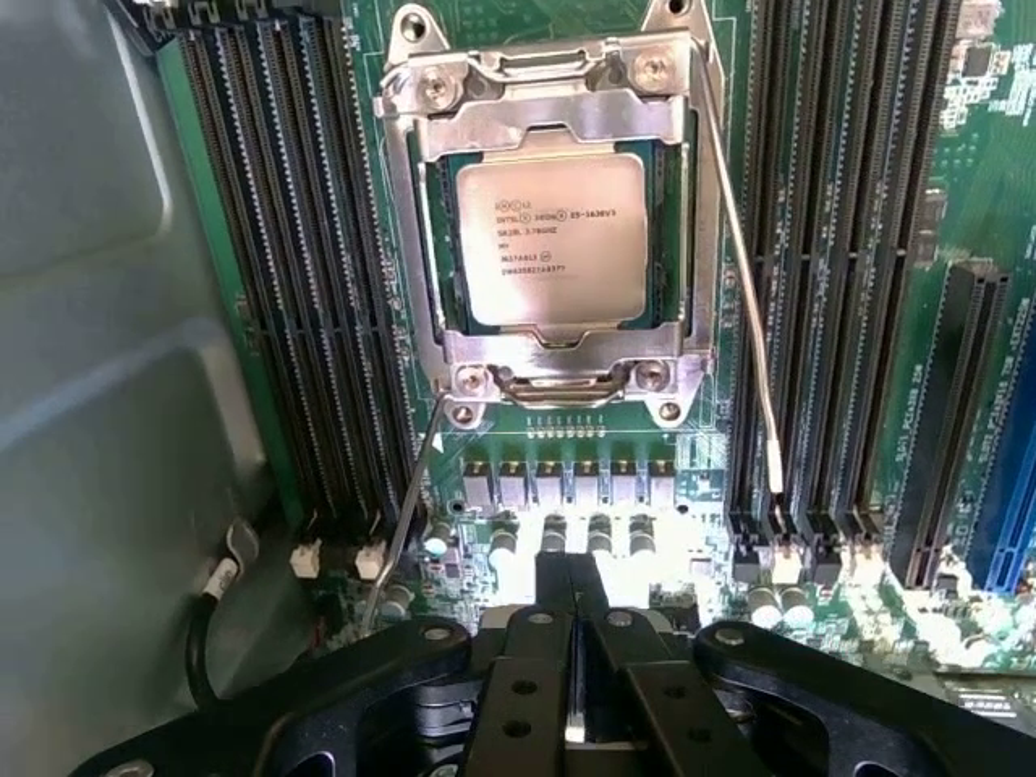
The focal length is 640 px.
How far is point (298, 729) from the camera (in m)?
0.08
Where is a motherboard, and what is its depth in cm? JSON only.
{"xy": [972, 180], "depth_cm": 13.8}
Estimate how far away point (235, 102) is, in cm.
14.7
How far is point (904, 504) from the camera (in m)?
0.17
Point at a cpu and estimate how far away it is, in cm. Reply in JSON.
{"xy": [551, 225], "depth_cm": 14.6}
